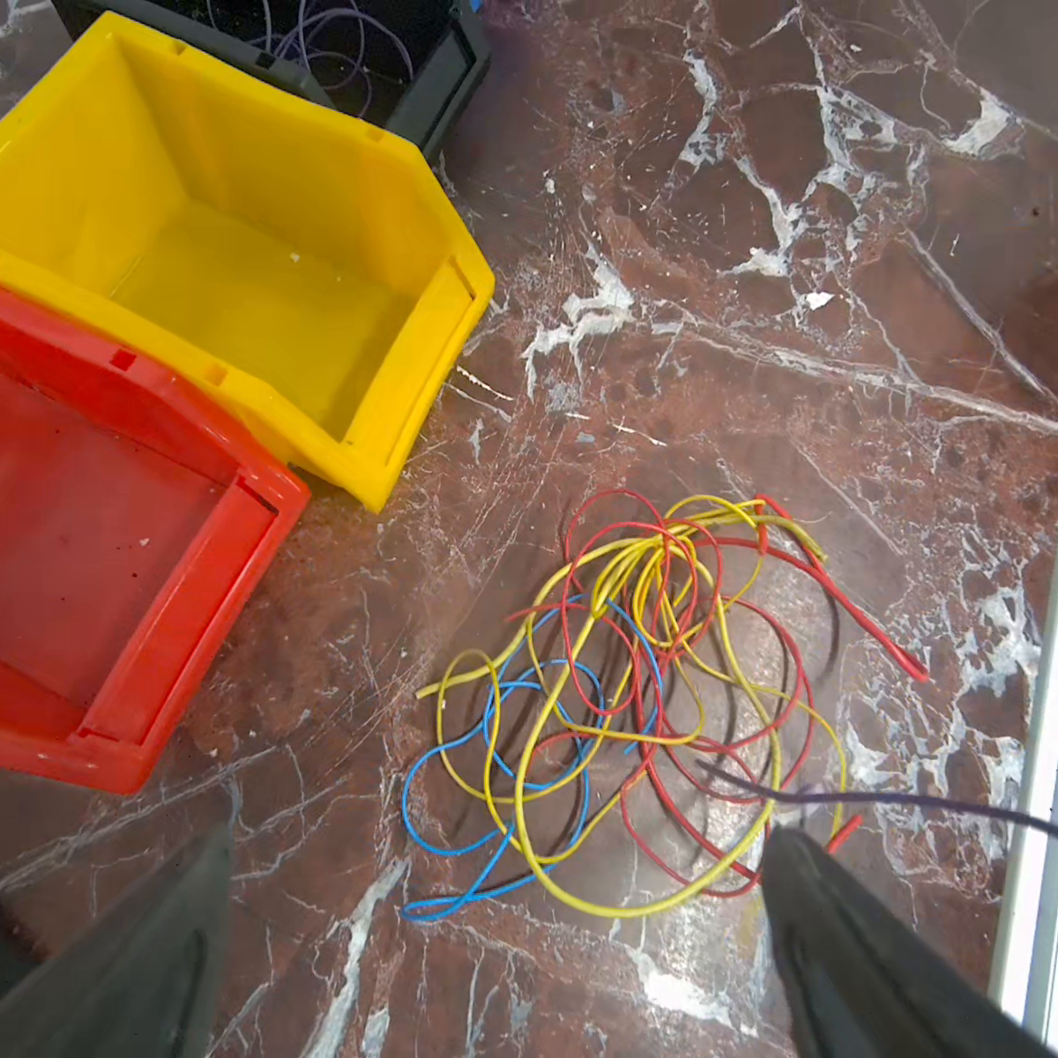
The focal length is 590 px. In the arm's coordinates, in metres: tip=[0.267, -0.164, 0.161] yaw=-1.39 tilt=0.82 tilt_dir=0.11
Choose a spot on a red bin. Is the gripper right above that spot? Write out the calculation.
Red bin: at (201, 630)
Going straight down, the gripper lands at: (467, 799)
Error right in the image ~ -0.098 m
Error up in the image ~ 0.057 m
Image right, in the arm's axes = (cos(yaw), sin(yaw)) = (cos(-1.39), sin(-1.39)) = (0.180, -0.984)
Image up, in the arm's axes = (-sin(yaw), cos(yaw)) = (0.984, 0.180)
Move = error right * image right + error up * image up = -0.098 * (0.180, -0.984) + 0.057 * (0.984, 0.180) = (0.038, 0.107) m
Target = tip + move = (0.267, -0.164) + (0.038, 0.107) = (0.305, -0.057) m
Distance to move = sqrt(0.038**2 + 0.107**2) = 0.114 m
Lined up (within 0.02 m)? 0.114 >= 0.02, so no
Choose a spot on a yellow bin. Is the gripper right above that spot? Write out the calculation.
Yellow bin: at (428, 366)
Going straight down, the gripper lands at: (467, 799)
Error right in the image ~ -0.019 m
Error up in the image ~ 0.164 m
Image right, in the arm's axes = (cos(yaw), sin(yaw)) = (cos(-1.39), sin(-1.39)) = (0.180, -0.984)
Image up, in the arm's axes = (-sin(yaw), cos(yaw)) = (0.984, 0.180)
Move = error right * image right + error up * image up = -0.019 * (0.180, -0.984) + 0.164 * (0.984, 0.180) = (0.158, 0.048) m
Target = tip + move = (0.267, -0.164) + (0.158, 0.048) = (0.425, -0.116) m
Distance to move = sqrt(0.158**2 + 0.048**2) = 0.165 m
Lined up (within 0.02 m)? 0.165 >= 0.02, so no
